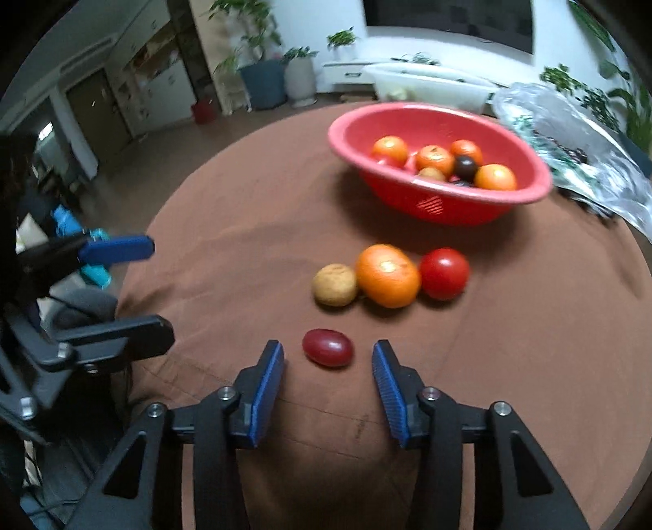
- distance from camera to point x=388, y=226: 183 mm
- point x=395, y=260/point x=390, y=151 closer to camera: Point x=395, y=260
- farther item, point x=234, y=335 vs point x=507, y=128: Point x=507, y=128
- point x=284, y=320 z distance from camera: 149 mm
